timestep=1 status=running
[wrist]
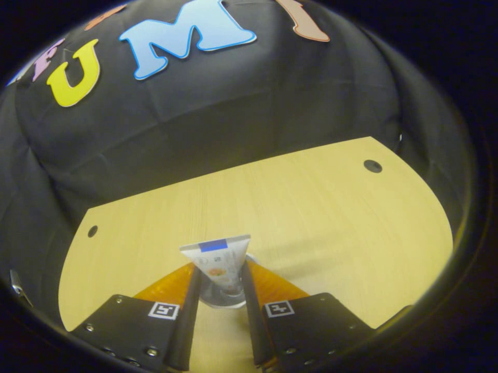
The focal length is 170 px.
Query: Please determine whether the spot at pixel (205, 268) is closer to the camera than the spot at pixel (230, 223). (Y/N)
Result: Y
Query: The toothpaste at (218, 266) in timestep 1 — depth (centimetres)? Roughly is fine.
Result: around 11cm
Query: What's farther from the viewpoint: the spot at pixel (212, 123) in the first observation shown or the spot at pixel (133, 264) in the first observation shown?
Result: the spot at pixel (212, 123) in the first observation shown
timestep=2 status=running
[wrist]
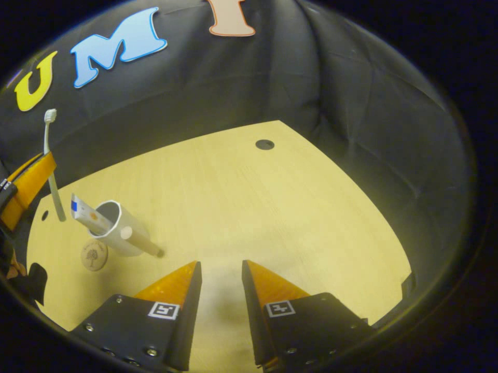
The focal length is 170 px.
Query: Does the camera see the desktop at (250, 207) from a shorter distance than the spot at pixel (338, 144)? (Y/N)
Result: Y
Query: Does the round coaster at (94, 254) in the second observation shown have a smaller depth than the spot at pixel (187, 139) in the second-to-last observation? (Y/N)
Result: Y
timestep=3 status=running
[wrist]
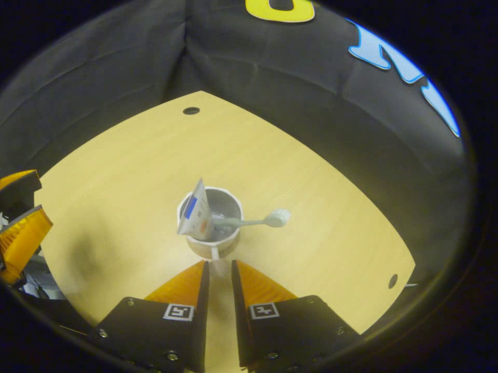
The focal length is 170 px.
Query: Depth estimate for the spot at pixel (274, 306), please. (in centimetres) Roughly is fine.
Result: around 7cm
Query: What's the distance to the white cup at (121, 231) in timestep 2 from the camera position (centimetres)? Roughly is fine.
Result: around 16cm
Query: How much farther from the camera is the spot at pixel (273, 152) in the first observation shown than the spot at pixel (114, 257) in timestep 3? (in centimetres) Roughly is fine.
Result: 25cm
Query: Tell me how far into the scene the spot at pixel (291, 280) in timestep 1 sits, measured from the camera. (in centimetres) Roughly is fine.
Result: around 19cm
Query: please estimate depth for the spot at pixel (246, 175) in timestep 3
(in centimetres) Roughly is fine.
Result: around 34cm
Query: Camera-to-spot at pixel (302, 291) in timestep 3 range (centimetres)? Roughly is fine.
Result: around 22cm
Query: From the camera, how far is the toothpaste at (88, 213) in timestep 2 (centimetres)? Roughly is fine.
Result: around 12cm
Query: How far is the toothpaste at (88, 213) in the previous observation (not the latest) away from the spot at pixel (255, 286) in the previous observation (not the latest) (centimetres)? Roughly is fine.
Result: around 20cm
